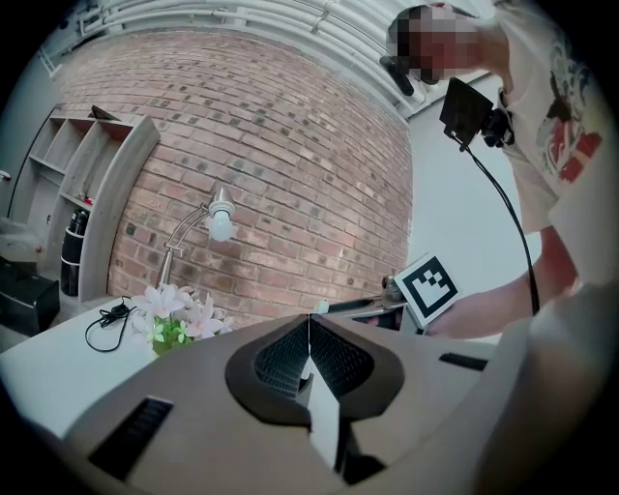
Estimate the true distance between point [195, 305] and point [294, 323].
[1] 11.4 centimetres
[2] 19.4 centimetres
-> [2]
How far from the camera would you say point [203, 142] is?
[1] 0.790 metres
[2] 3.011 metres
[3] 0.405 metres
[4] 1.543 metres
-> [3]
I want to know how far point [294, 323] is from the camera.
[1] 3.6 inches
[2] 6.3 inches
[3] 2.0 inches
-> [1]
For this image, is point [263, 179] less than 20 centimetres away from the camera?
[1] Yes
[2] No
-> [2]
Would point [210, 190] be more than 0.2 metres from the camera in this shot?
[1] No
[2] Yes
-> [2]
